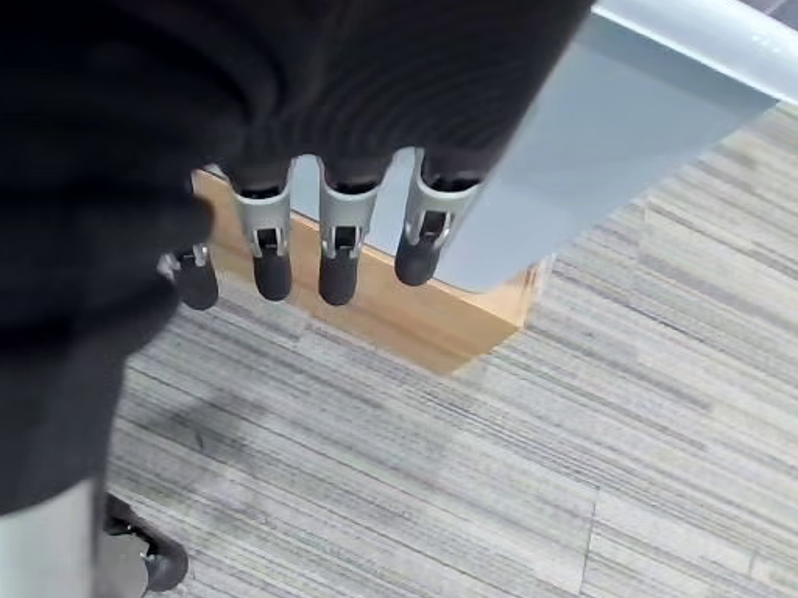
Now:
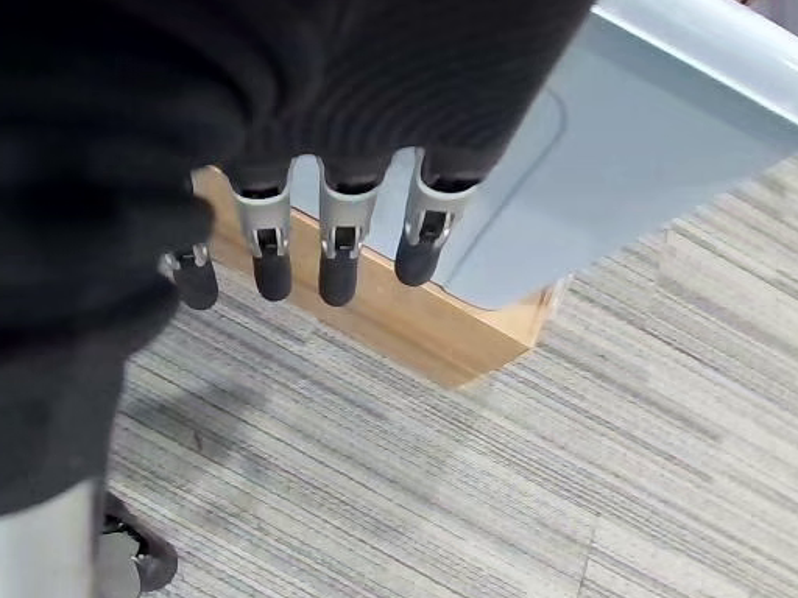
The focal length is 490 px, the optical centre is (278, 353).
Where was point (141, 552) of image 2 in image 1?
[151, 552]
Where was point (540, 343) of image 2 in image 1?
[528, 325]
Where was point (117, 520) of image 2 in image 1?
[125, 523]
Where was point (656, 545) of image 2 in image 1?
[656, 515]
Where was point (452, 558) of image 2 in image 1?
[458, 540]
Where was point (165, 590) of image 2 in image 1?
[178, 590]
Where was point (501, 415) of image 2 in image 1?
[495, 397]
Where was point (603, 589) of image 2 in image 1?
[608, 560]
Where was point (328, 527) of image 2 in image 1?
[334, 517]
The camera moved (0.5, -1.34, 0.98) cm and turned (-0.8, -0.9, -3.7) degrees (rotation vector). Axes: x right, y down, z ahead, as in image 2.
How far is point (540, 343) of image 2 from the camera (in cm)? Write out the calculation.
Same point in image 1: (528, 325)
Lens distortion: small
Corrected for the turn = (528, 325) rotated by (0.8, 0.9, 3.7) degrees = (539, 334)
Shift in y = 334 - 343 = -9 px, too small to triangulate
Depth by eye ≈ 73.7 cm
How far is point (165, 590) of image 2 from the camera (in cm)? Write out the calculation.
Same point in image 1: (178, 590)
Lens distortion: small
Corrected for the turn = (178, 590) rotated by (0.8, 0.9, 3.7) degrees = (172, 574)
Shift in y = 574 - 590 = -16 px
Pixels from centre = 574 - 353 = 221 px
Depth = (focal length × move down - pixels from centre × move ahead) / shift = (490 × (-1.34) - 221 × 0.98) / (-16) = (-656.6 - 216.58) / (-16) = -873.18 / (-16) = 54.6 cm
